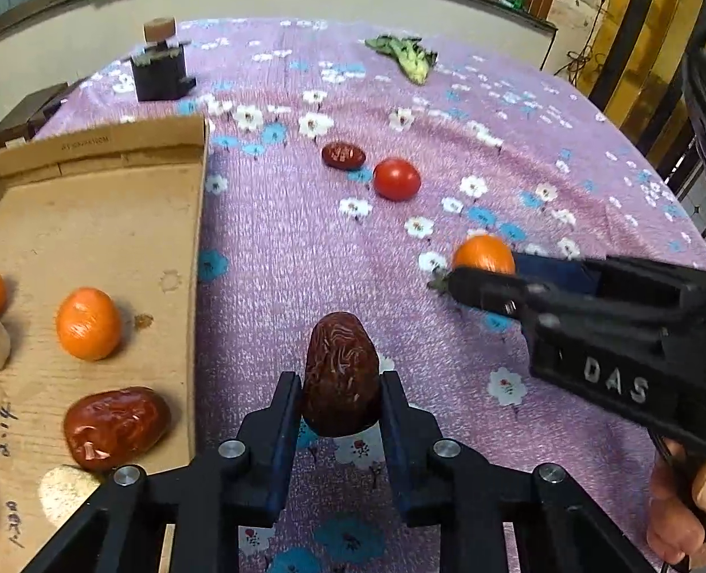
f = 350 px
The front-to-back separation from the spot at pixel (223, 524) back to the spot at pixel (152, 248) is 0.127 m.
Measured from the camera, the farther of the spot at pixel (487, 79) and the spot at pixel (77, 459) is the spot at pixel (487, 79).
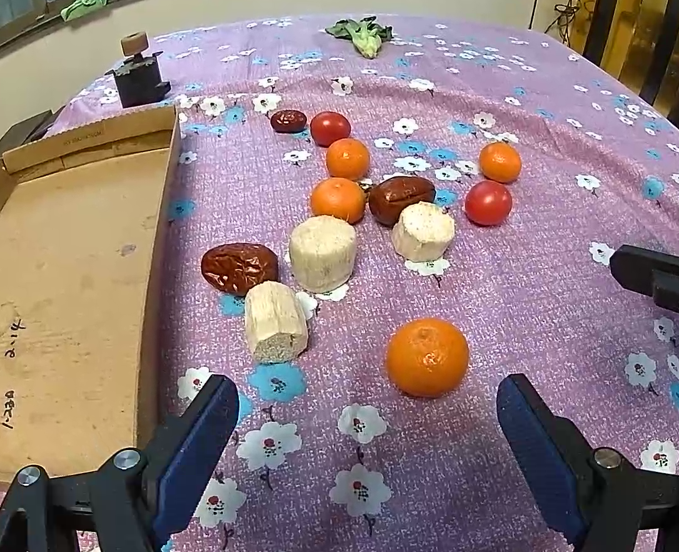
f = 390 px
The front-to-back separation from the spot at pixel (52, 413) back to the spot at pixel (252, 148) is 0.161 m.
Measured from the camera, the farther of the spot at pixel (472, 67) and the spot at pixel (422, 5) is the spot at pixel (422, 5).
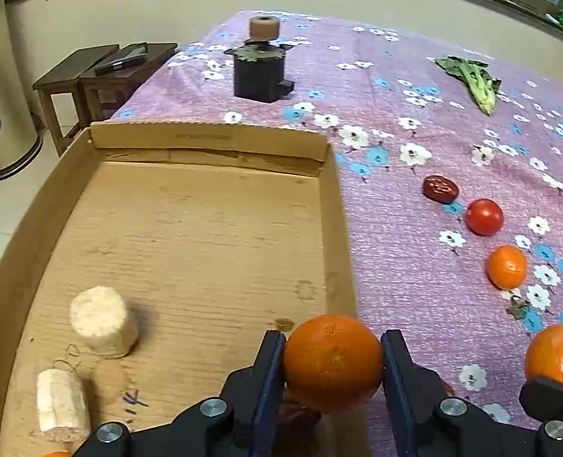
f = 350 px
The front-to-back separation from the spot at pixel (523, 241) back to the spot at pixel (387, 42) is 0.308 m.
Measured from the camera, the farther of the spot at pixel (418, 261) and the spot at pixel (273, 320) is the spot at pixel (418, 261).
